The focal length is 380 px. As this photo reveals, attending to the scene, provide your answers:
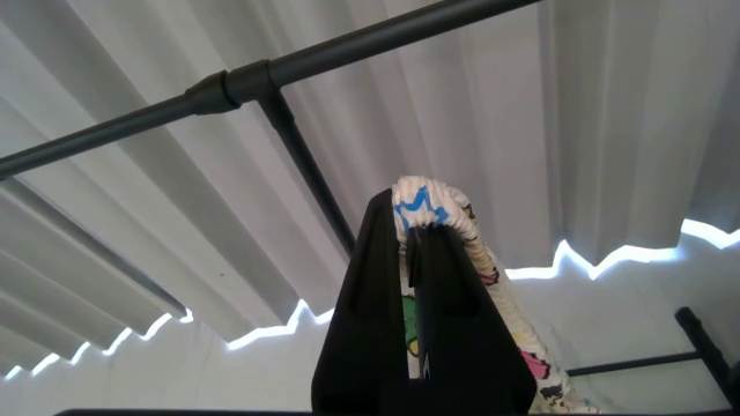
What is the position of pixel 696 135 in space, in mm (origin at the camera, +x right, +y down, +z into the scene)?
(809, -177, 920)

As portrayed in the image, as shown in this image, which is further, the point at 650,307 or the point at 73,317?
the point at 73,317

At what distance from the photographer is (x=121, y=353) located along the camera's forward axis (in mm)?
1610

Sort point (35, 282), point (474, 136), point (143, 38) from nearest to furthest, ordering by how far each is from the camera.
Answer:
point (143, 38) → point (474, 136) → point (35, 282)

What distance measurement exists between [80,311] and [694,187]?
88.40 inches

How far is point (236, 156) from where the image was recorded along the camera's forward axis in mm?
943

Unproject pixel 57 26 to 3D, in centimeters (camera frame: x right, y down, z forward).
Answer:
(-59.0, -34.7, 71.4)

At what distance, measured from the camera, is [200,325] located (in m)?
1.575

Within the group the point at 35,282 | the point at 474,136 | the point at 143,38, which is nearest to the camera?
the point at 143,38

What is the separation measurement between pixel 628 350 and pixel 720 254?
1.424 feet

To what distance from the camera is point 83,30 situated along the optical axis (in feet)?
2.362

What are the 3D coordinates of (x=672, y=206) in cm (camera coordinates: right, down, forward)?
(88.2, -0.5, 108.3)

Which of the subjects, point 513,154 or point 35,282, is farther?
point 35,282

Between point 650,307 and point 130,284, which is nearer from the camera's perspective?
point 650,307

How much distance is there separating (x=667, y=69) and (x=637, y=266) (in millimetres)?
656

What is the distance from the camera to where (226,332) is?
1459 millimetres

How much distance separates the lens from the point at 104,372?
1574 mm

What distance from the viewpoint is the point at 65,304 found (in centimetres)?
153.5

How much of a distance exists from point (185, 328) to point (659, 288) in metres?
1.737

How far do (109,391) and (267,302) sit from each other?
815 mm

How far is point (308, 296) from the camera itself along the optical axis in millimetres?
1391

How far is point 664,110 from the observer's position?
88.8cm

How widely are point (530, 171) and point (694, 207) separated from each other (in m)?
0.607
